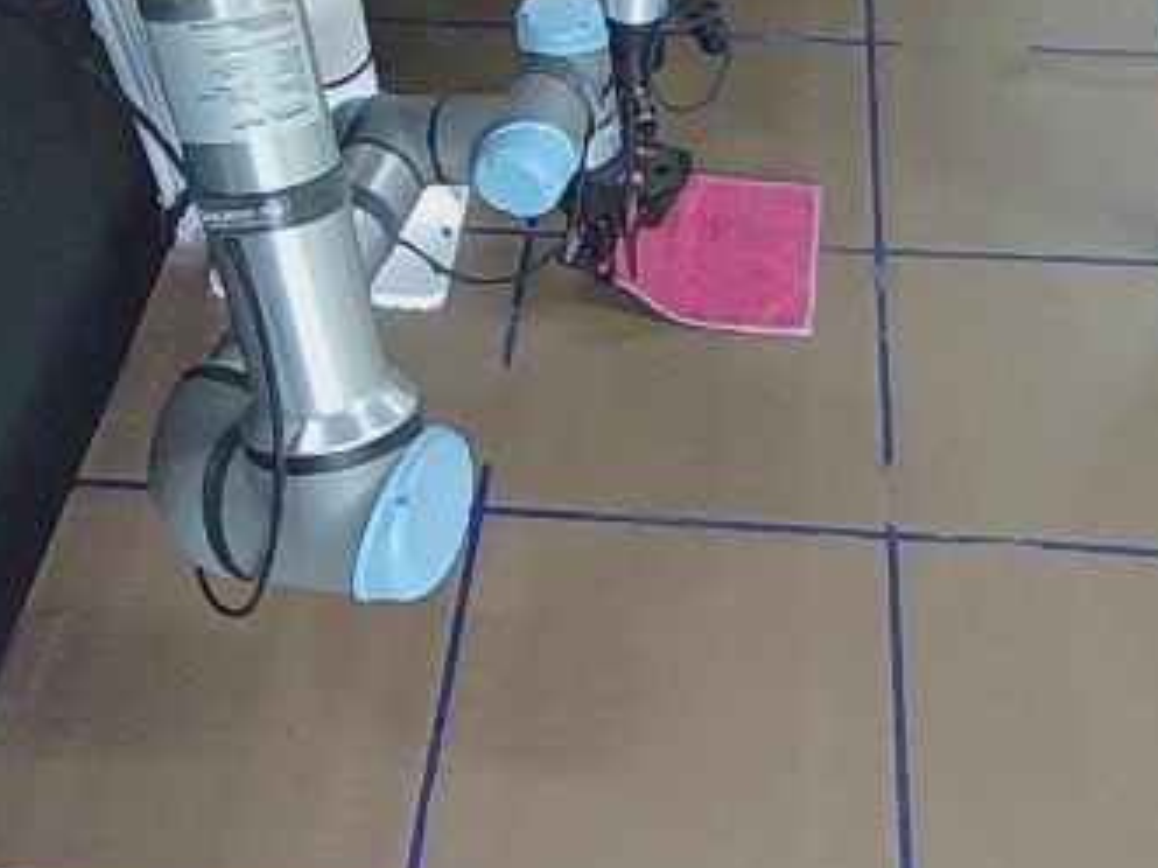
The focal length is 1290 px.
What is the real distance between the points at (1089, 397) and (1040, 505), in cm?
15.9
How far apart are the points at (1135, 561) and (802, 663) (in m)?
0.34
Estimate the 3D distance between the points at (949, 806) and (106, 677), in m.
0.74
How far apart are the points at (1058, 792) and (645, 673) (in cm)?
36.5
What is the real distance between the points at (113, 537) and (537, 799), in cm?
49.5
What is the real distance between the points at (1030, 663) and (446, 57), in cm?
108.5
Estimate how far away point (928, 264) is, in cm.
145.2
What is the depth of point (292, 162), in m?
0.71
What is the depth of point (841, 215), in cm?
150.1
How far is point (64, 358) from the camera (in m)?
1.44
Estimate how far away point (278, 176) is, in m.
0.72
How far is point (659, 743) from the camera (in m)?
1.11
